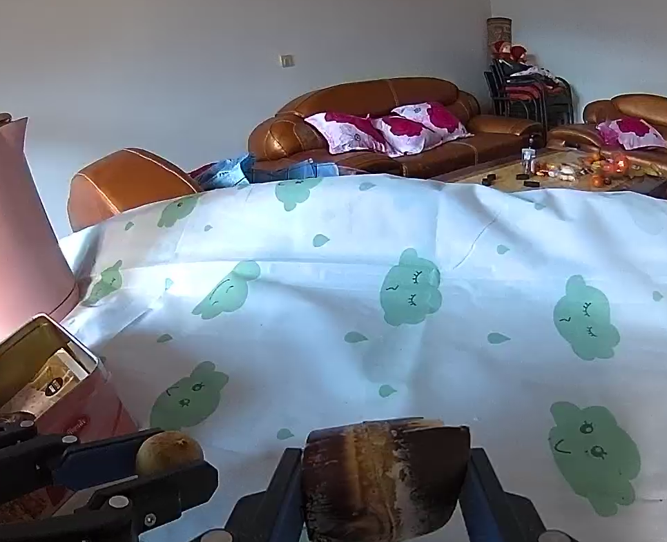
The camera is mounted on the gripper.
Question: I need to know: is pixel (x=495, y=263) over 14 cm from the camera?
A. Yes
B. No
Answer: A

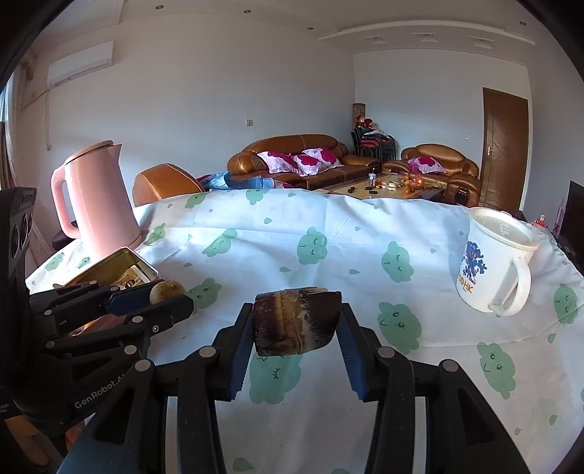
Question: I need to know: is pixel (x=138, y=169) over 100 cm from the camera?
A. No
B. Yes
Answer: B

